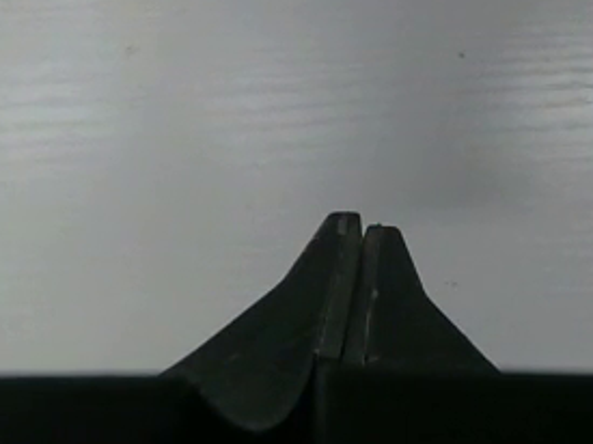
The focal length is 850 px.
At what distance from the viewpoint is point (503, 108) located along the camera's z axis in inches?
8.30

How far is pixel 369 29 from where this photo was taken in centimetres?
19.8

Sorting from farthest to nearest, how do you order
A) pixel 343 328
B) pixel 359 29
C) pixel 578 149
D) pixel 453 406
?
pixel 578 149
pixel 359 29
pixel 343 328
pixel 453 406

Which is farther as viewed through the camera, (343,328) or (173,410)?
(343,328)

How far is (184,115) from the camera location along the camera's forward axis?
209 mm

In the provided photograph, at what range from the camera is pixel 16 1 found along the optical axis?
19.2cm

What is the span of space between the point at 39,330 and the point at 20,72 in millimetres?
77

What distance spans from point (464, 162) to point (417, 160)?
0.50 inches

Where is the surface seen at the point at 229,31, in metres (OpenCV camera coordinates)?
(-0.015, -0.045, 0.197)

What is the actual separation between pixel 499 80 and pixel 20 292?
0.14 m

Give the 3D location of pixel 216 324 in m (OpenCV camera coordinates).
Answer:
(-0.022, 0.028, 0.246)

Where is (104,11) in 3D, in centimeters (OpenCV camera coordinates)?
(-4.3, -4.8, 19.4)

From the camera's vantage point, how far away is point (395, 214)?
22.8 centimetres

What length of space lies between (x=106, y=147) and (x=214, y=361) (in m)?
0.13

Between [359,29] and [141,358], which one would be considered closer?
[359,29]

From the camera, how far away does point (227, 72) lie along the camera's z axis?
20.3cm

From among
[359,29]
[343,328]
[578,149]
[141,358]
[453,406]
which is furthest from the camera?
[141,358]

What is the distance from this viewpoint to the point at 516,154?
0.22 meters

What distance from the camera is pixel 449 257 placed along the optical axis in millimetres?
237

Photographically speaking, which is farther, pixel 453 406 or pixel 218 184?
pixel 218 184

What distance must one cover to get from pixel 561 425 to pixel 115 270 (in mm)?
209

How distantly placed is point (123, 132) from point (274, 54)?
0.04 meters

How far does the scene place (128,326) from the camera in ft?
0.80
